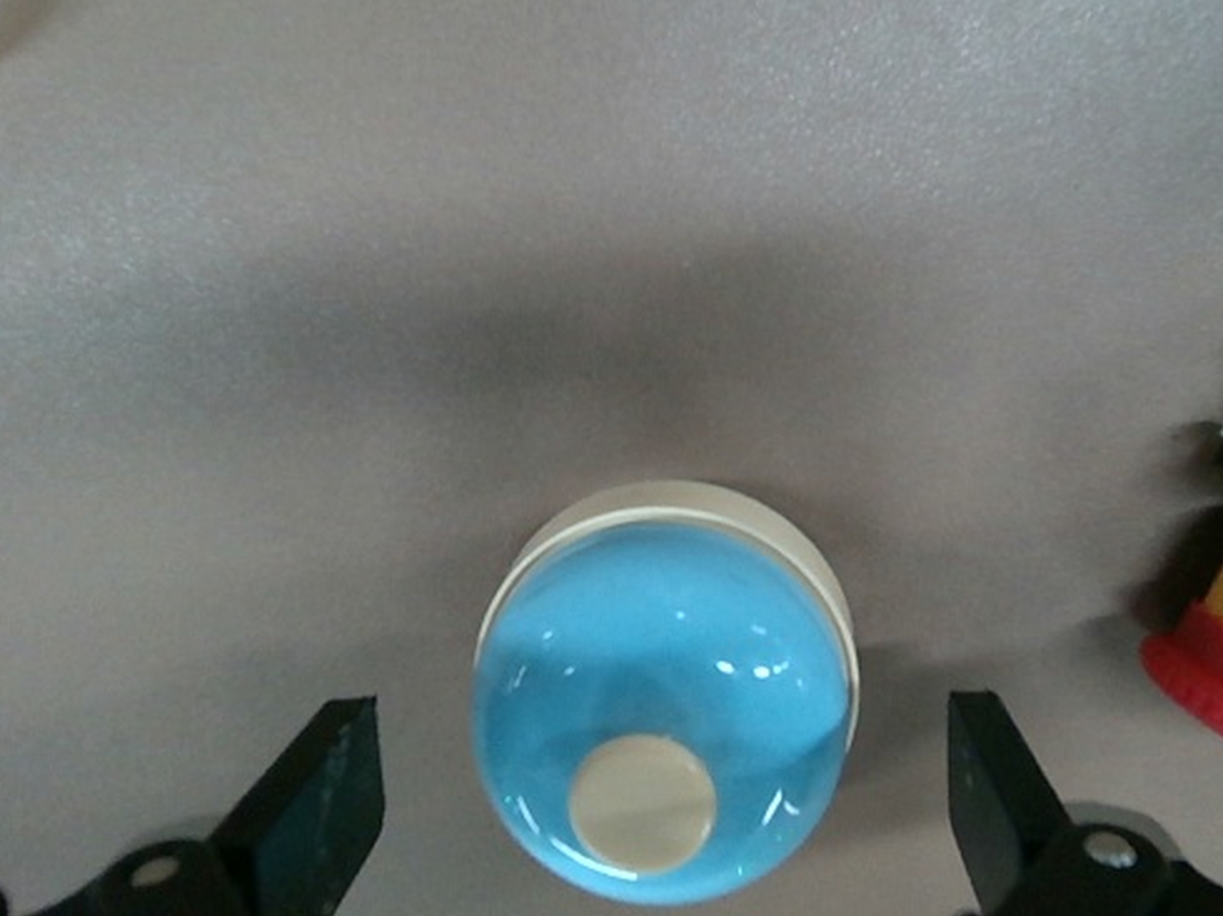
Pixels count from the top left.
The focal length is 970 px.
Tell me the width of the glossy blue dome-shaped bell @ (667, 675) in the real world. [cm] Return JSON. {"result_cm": 5.5}
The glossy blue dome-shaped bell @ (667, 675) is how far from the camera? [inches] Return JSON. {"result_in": 5.0}
